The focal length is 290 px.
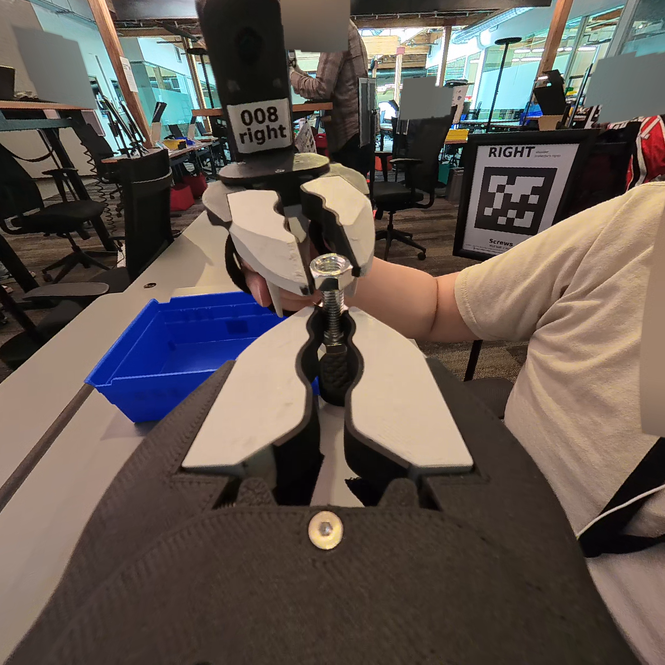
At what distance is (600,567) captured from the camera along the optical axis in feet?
0.798

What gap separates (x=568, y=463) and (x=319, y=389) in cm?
31.2

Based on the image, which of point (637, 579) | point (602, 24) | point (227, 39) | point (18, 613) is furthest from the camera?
point (602, 24)

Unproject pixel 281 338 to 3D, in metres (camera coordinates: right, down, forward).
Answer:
(-0.018, 0.002, 0.105)

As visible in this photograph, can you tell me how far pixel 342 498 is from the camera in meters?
0.341

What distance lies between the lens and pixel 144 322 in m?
0.497

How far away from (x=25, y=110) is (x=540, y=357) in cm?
303.2

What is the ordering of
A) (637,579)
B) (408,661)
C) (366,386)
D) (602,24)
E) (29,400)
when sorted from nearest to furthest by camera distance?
(408,661), (366,386), (637,579), (29,400), (602,24)

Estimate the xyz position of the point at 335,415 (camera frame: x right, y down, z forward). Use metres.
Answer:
(0.004, 0.125, 0.434)

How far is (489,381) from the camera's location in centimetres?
61.7

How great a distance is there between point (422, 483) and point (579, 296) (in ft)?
1.030

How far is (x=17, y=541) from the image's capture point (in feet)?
1.046

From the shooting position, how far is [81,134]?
11.706ft

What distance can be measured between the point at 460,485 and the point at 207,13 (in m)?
0.226

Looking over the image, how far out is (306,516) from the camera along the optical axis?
5.2cm

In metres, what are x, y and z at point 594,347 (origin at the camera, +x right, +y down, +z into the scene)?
(0.234, 0.014, 0.257)

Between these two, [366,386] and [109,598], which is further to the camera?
[366,386]

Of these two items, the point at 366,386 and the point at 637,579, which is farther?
the point at 637,579

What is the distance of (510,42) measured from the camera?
14.828 ft

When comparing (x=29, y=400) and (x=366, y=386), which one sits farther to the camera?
(x=29, y=400)

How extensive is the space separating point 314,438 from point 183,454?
0.106 ft

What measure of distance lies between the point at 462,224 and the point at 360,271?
0.827 m

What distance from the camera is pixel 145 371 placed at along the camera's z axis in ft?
1.577
